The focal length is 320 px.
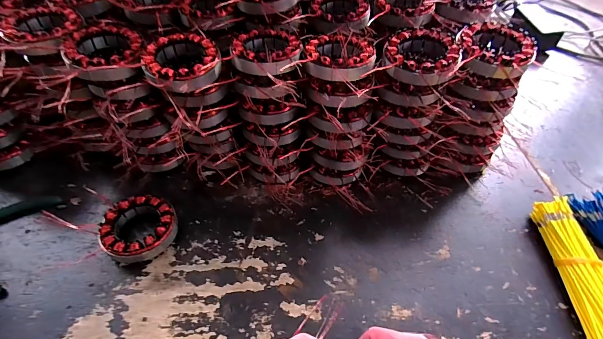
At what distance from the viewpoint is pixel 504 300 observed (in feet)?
1.20

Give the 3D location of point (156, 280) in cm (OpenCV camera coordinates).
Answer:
(-17.1, 13.1, 37.2)

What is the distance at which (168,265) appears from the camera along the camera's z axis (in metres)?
0.39

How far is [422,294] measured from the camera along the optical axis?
0.37 meters

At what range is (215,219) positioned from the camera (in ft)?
1.42

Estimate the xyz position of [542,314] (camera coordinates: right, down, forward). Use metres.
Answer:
(0.270, 0.162, 0.353)

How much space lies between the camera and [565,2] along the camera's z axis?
3.053 ft

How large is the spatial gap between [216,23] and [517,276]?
50.2 centimetres

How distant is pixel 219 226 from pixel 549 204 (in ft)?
1.44

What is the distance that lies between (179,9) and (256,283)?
0.39 meters

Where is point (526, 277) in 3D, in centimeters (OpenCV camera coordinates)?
(27.2, 13.1, 38.3)

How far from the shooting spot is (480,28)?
40.2 cm

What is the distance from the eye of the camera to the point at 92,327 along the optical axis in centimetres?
33.6

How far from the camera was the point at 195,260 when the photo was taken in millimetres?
392

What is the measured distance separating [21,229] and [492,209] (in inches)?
25.00

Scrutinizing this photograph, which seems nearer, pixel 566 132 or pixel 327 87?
pixel 327 87

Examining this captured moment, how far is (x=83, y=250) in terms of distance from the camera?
1.305 feet

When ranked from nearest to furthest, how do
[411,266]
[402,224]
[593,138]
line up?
[411,266] → [402,224] → [593,138]

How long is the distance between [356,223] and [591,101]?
0.57 m

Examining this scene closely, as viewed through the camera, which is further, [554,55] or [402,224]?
[554,55]

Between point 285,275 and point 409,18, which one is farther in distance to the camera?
point 409,18

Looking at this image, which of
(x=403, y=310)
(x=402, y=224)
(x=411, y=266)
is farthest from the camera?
(x=402, y=224)

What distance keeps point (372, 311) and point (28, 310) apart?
37.6cm
